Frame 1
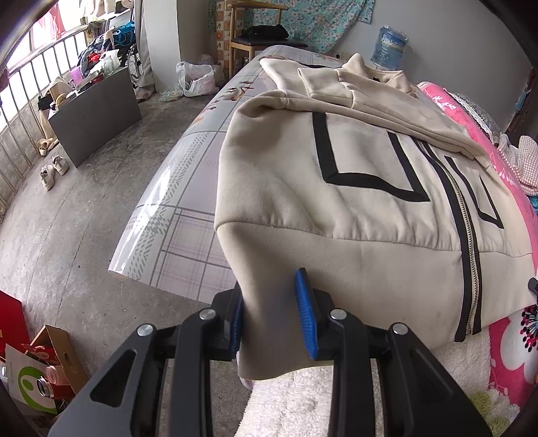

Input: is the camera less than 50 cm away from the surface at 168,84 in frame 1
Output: no
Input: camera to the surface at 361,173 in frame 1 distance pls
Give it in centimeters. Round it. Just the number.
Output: 17
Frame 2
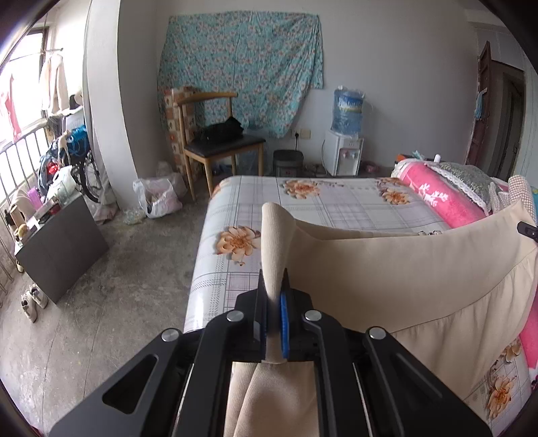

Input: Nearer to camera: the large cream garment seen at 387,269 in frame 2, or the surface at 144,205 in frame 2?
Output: large cream garment seen at 387,269 in frame 2
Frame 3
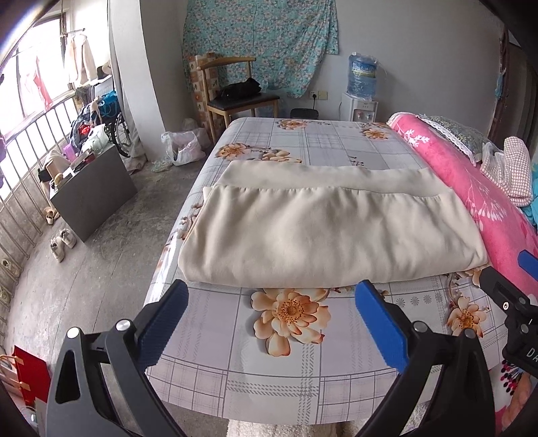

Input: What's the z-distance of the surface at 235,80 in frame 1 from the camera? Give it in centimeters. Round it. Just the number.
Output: 28
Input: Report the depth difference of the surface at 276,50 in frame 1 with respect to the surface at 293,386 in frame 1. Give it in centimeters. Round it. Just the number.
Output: 31
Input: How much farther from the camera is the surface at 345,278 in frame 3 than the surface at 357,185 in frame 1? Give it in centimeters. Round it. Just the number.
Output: 7
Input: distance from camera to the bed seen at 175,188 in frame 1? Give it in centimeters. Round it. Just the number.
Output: 15
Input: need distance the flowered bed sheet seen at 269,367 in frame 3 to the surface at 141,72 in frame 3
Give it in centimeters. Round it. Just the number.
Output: 171
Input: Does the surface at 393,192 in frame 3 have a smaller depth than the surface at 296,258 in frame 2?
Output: no
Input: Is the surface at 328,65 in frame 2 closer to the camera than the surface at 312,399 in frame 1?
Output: no
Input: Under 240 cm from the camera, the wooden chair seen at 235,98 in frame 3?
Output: yes
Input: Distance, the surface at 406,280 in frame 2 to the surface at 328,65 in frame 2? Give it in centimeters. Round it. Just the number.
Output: 183
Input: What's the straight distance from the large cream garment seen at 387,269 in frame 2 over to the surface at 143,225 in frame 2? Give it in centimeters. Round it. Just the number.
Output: 136
